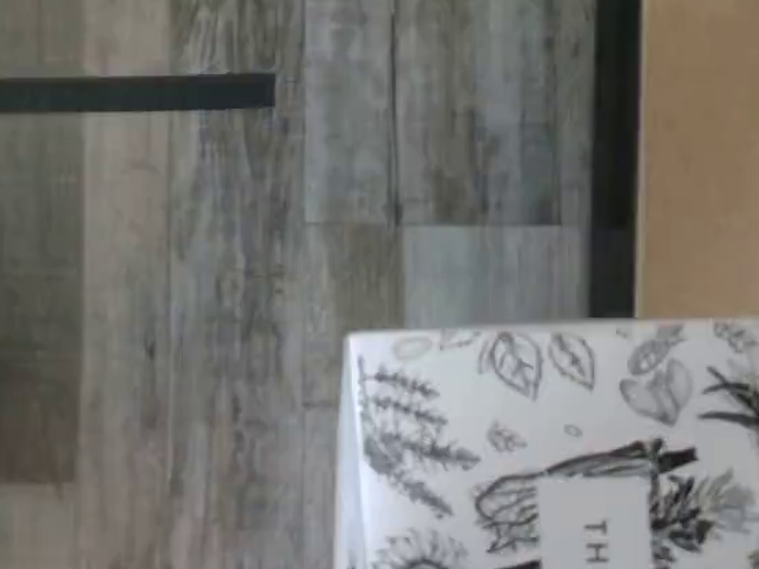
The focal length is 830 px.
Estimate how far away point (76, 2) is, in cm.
44.5
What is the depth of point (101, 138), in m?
0.44
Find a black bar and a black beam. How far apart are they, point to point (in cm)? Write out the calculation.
Black bar: pixel (73, 92), depth: about 44.5 cm
Black beam: pixel (618, 135), depth: about 43.4 cm
Gap across the image: about 28.8 cm
Depth gap = 44.5 - 43.4 = 1.1 cm
Straight-line distance = sqrt(gap across the image^2 + depth gap^2) = sqrt(28.8^2 + 1.1^2) = 28.8 cm
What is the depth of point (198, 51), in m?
0.44
